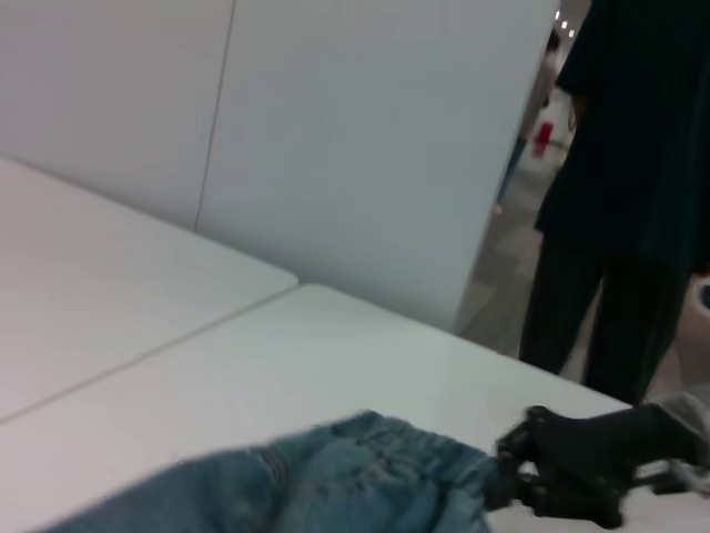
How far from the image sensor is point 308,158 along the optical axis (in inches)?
34.28

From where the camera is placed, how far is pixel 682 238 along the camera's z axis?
1.24 meters

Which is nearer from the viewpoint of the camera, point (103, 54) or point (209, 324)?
point (209, 324)

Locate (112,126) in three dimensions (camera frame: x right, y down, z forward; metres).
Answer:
(-0.332, -0.204, 0.962)

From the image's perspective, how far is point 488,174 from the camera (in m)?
0.80

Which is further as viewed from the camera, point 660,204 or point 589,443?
point 660,204

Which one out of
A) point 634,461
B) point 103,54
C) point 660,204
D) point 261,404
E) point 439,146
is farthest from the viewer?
point 660,204

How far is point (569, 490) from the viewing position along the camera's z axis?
0.42 metres

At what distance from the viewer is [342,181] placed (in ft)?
2.83

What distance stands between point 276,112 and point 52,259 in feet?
1.07

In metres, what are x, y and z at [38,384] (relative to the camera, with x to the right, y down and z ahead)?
(-0.230, 0.085, 0.507)

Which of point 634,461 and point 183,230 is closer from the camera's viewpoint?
point 634,461

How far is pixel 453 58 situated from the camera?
780 mm

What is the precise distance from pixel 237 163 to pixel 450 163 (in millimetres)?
289

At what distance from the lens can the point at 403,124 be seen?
817 mm

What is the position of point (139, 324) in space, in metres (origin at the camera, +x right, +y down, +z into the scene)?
(-0.194, 0.051, 0.633)

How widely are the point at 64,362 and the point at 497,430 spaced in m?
0.37

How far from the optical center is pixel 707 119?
3.915 ft

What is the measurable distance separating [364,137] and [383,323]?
0.23 meters

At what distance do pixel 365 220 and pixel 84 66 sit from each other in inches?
17.97

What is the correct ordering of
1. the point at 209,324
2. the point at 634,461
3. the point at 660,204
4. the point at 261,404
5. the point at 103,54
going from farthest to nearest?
the point at 660,204, the point at 103,54, the point at 209,324, the point at 261,404, the point at 634,461

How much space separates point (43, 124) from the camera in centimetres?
99.9

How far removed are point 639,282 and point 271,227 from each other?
0.77 m
